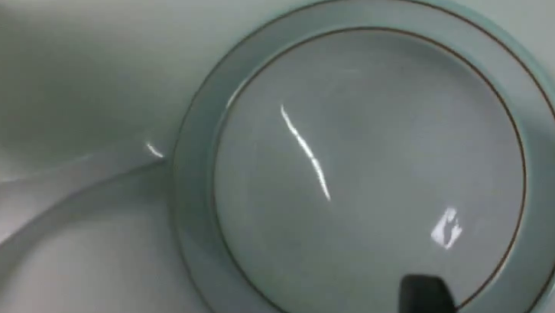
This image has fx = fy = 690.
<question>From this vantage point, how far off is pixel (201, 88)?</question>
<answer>32.7 cm</answer>
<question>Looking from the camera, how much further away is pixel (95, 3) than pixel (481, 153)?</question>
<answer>5.9 cm</answer>
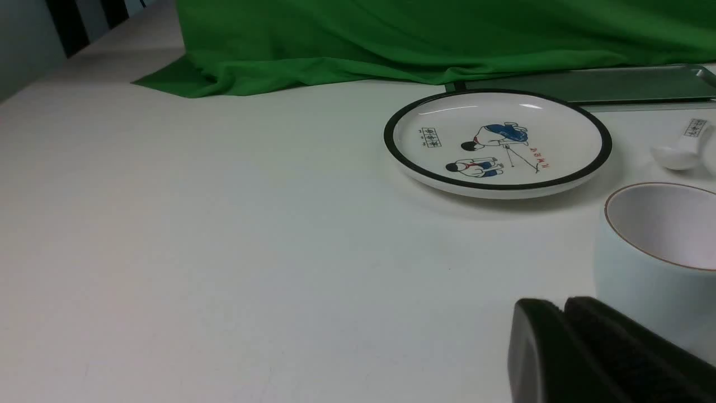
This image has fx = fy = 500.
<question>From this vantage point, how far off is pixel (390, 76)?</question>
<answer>61.3 cm</answer>
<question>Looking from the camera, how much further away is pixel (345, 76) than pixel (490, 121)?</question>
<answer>12.9 cm</answer>
